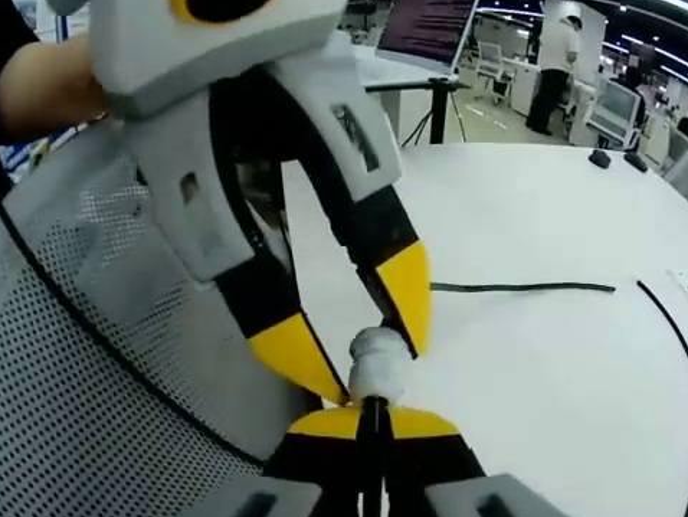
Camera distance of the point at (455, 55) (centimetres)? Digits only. 43.6
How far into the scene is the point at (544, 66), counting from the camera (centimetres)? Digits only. 251.7
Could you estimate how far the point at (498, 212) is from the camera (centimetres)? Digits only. 40.0
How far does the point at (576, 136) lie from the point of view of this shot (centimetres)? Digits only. 258.7
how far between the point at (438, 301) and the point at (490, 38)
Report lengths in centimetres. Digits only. 637.2
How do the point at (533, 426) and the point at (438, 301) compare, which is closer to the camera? point at (533, 426)
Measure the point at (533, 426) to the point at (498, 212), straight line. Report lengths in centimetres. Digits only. 30.8
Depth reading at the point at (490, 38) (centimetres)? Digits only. 419.4
